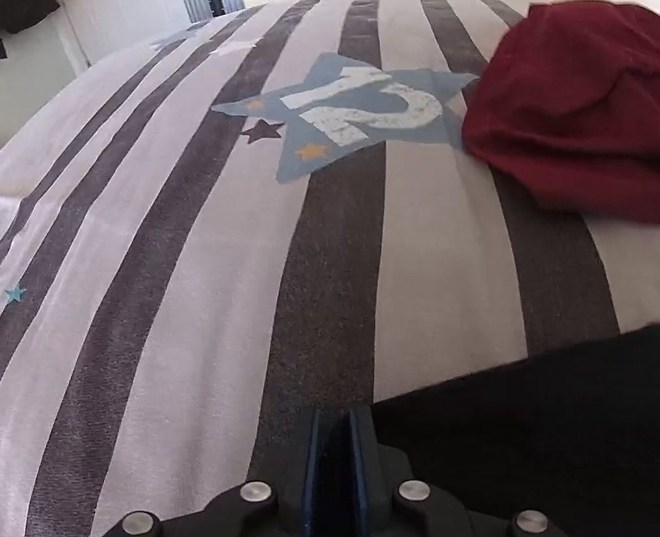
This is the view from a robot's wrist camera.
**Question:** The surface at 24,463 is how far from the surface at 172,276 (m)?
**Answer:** 0.120 metres

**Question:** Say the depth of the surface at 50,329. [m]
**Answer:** 0.164 metres

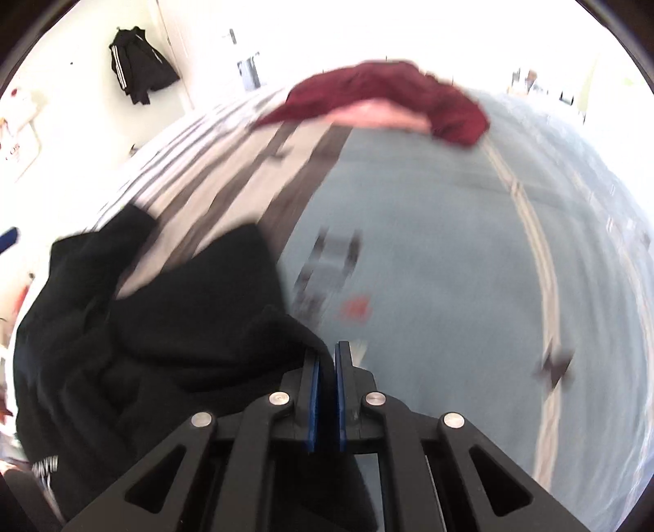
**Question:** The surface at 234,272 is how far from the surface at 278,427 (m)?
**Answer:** 0.153 metres

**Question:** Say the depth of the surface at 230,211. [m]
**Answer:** 0.275 metres

